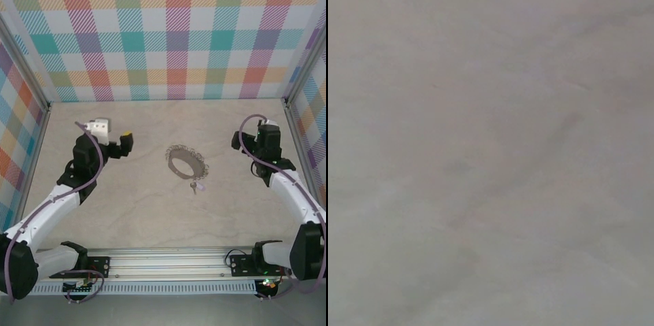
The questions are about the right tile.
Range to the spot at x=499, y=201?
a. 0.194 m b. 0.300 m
b
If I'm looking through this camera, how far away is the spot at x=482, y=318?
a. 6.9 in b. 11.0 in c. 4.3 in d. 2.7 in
b
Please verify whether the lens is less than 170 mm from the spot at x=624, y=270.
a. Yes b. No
b
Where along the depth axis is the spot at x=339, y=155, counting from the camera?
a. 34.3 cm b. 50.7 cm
a
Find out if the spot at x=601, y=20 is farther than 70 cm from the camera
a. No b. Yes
a
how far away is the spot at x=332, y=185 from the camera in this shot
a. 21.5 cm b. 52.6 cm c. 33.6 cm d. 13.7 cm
c
